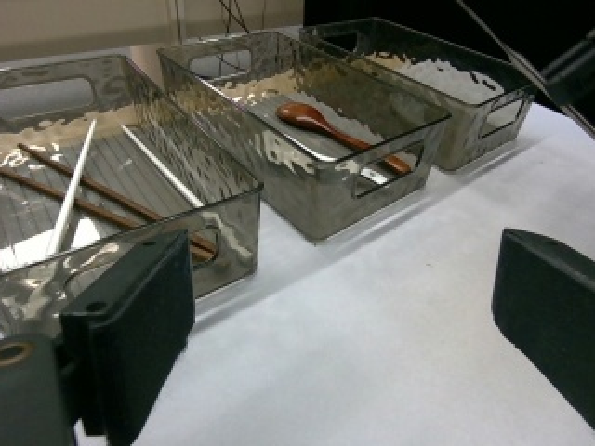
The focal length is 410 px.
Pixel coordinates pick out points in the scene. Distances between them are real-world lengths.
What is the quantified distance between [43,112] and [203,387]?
32.1cm

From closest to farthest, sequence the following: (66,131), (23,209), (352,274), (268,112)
(352,274) → (23,209) → (66,131) → (268,112)

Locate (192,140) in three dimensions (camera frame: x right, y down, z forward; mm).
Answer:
(-82, -65, 320)

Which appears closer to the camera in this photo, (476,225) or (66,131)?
(476,225)

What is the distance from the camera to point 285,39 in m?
0.485

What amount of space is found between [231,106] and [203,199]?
81mm

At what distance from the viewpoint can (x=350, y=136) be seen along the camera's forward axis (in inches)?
17.59

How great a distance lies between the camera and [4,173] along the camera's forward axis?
0.357m

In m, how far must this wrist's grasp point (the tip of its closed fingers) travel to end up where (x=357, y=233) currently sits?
0.225

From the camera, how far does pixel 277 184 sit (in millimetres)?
326

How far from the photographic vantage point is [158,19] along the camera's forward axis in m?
1.375

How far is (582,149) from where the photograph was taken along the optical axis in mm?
478

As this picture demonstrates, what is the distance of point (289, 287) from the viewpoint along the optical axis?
11.31 inches

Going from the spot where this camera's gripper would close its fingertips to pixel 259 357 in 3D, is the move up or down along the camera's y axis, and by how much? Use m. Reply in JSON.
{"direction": "down", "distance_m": 0.074}

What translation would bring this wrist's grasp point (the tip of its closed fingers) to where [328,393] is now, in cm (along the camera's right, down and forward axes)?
(0.4, 9.0, 11.6)

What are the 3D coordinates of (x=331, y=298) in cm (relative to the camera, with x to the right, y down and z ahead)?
(2.4, 5.3, 28.2)

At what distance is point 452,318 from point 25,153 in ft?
1.327

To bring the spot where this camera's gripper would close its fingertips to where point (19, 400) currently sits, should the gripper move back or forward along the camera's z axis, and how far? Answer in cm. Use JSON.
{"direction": "back", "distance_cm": 6.2}

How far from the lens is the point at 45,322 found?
0.684 feet

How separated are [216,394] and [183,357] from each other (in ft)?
0.104

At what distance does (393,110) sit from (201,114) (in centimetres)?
18.5

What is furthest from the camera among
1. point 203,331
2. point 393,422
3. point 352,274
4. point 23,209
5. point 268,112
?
point 268,112

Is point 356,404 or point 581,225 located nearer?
point 356,404

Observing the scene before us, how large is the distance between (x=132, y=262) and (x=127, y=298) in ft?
0.045

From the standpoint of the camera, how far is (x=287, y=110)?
460 millimetres

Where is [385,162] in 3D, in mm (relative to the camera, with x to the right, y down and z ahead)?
(89, -61, 404)

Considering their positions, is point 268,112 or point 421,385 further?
point 268,112
